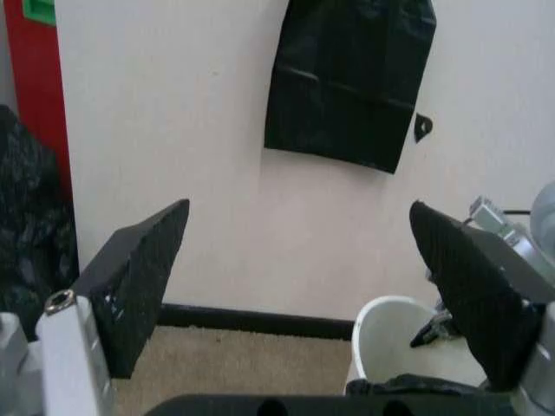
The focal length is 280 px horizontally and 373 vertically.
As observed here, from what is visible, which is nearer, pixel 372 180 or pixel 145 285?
pixel 145 285

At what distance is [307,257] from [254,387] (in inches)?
10.62

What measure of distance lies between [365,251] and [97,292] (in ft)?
2.429

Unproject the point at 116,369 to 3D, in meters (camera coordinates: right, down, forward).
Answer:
(-0.046, 0.034, 0.079)

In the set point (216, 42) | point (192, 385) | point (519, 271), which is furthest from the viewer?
point (192, 385)

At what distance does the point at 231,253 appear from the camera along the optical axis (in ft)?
2.301

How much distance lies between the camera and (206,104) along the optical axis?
0.568m

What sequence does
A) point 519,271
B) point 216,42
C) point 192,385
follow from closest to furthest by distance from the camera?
1. point 519,271
2. point 216,42
3. point 192,385

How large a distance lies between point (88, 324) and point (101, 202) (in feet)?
2.100

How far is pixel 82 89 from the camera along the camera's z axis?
1.737 feet

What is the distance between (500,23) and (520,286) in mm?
719

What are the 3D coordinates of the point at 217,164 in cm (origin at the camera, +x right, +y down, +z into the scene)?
(-13.0, -7.3, 61.4)

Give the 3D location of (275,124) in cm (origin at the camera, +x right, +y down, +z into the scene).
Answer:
(-0.3, -12.7, 56.6)

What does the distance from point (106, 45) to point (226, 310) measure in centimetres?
53.0

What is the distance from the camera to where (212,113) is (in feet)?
1.889

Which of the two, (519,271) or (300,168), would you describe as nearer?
(519,271)

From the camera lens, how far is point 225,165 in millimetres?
619

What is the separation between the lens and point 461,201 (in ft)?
2.411

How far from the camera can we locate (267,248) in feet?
2.327

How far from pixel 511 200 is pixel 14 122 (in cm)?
118.7

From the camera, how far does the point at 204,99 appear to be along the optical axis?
1.849ft

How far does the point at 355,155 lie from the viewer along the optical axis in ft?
2.057

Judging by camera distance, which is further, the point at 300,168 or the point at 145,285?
the point at 300,168
